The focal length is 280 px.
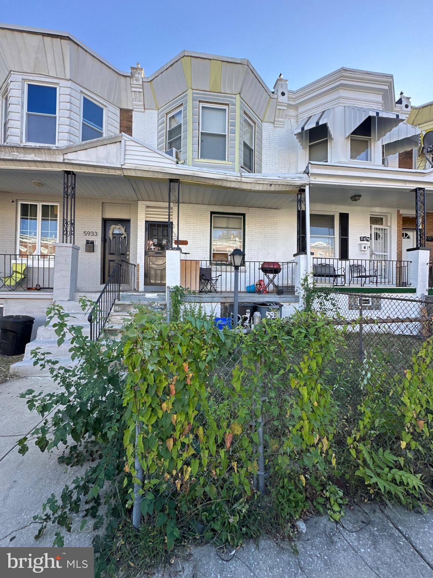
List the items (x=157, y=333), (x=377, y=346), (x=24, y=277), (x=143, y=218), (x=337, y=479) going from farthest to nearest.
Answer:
(x=143, y=218)
(x=24, y=277)
(x=377, y=346)
(x=337, y=479)
(x=157, y=333)

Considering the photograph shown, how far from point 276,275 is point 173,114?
20.3 feet

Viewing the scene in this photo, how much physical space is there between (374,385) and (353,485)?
0.76 m

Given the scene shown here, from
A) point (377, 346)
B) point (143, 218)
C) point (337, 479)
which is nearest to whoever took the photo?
point (337, 479)

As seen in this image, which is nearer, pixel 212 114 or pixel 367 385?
pixel 367 385

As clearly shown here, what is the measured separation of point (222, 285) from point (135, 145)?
4704 millimetres

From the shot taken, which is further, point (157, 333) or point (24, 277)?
point (24, 277)

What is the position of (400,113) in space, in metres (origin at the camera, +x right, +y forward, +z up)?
(7.14, 10.96, 6.78)

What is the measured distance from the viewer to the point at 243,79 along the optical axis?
857 centimetres

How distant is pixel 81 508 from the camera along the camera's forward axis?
1.93 meters

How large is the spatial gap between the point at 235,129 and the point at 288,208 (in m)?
3.07

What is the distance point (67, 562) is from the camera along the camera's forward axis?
151 cm

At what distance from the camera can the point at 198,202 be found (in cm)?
918

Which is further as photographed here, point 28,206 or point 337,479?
point 28,206

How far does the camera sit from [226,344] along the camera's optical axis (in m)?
1.70

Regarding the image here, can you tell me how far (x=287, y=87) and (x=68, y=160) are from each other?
810 centimetres

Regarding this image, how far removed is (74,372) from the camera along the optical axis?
2326 millimetres

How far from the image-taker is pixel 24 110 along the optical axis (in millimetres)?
8031

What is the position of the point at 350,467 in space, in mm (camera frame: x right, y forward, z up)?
(1021, 2162, -1360)

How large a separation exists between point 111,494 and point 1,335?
17.9 feet

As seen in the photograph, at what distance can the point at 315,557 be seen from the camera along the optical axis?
162 cm

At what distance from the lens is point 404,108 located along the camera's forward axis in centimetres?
1080

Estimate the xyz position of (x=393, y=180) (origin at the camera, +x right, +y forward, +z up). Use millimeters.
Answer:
(5267, 8406, 3212)
